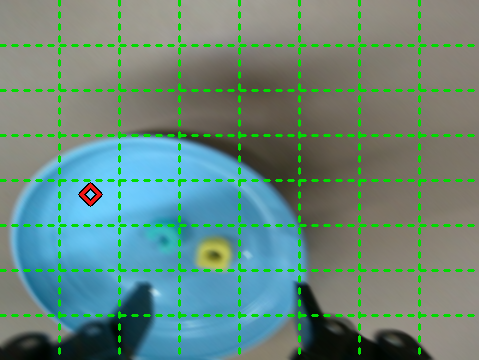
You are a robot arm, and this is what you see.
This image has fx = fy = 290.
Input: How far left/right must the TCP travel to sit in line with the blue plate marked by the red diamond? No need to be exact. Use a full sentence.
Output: Centering the tool tip on the blue plate marked by the red diamond calls for a sideways translation of 9 centimetres left.
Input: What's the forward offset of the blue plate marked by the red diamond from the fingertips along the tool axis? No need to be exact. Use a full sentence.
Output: Counting only the direction the gripper points, the blue plate marked by the red diamond is ahead of the jaw tips by 3 centimetres.
